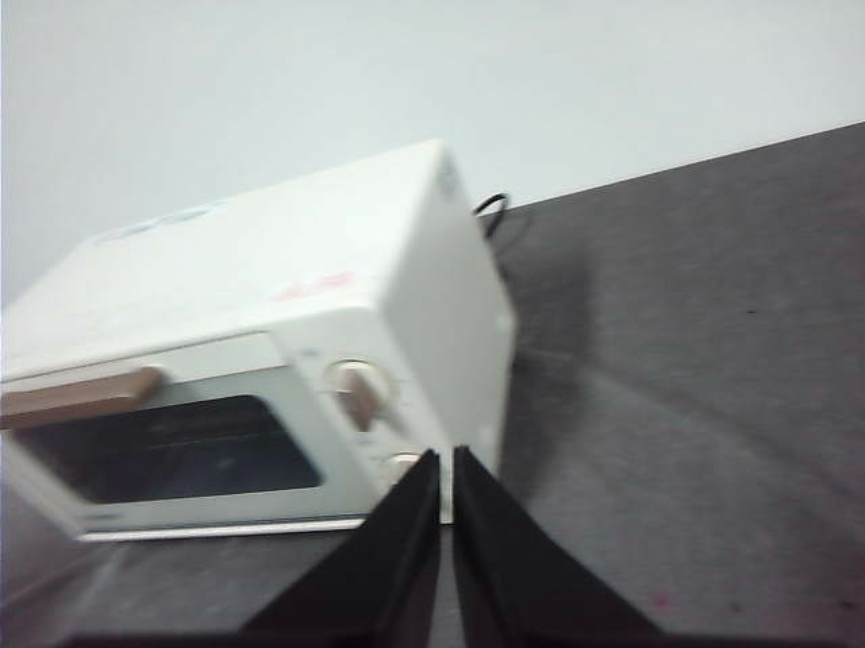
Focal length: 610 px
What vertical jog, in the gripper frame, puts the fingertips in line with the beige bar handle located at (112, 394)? 8 cm down
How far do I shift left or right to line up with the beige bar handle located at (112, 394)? 18 cm left
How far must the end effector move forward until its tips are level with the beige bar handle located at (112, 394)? 19 cm
